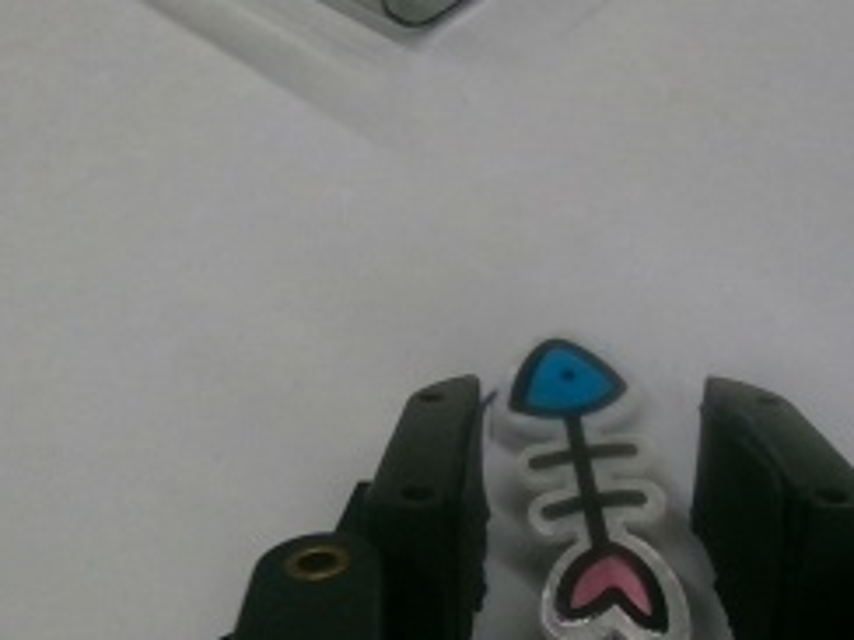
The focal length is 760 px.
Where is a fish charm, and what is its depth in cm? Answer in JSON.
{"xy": [610, 592], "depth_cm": 9.4}
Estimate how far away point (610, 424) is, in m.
0.112
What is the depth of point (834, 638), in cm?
7.1
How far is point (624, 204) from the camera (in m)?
0.142
